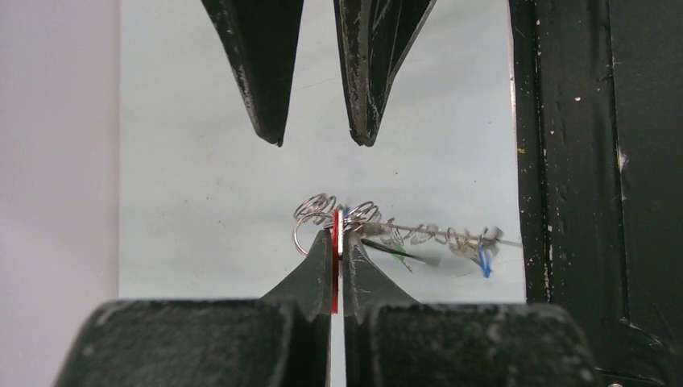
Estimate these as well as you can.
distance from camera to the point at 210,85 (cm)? approx. 57.6 cm
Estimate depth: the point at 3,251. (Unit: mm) approx. 536 mm
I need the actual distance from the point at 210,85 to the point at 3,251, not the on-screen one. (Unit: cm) approx. 41.1 cm
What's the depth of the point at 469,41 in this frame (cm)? approx. 39.1 cm
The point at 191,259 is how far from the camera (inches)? approx. 22.9 in
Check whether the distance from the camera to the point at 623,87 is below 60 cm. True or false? true
